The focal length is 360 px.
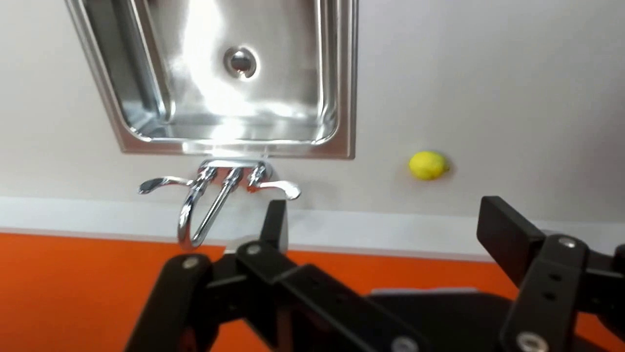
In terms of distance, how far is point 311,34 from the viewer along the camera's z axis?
58.5cm

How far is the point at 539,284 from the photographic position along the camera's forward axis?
90mm

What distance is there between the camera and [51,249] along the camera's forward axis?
761mm

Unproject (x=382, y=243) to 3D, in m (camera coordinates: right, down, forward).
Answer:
(0.127, 0.127, 0.685)

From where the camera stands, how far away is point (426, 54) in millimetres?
562

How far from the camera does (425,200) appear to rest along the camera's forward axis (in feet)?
2.305

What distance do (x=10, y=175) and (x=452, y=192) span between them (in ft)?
3.269

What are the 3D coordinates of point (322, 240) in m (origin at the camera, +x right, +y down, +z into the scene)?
(0.014, 0.124, 0.703)

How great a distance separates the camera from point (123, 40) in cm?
64.1

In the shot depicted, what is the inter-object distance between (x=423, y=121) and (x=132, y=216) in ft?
2.129

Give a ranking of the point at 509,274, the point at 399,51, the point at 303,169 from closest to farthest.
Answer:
the point at 509,274 → the point at 399,51 → the point at 303,169

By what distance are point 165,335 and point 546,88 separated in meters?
0.644

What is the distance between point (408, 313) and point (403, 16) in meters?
0.538

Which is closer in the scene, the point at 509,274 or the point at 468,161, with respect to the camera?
the point at 509,274

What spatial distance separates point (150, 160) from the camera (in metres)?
0.757

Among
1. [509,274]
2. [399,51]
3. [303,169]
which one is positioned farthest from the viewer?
[303,169]

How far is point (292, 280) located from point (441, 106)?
572mm

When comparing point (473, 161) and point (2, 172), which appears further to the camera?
point (2, 172)

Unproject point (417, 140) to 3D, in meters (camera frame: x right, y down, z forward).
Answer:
(0.182, -0.066, 0.639)

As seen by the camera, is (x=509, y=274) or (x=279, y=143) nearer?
(x=509, y=274)

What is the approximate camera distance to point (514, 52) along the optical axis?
54.0 centimetres

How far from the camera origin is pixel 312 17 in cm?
57.1

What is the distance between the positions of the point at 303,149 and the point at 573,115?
450 mm
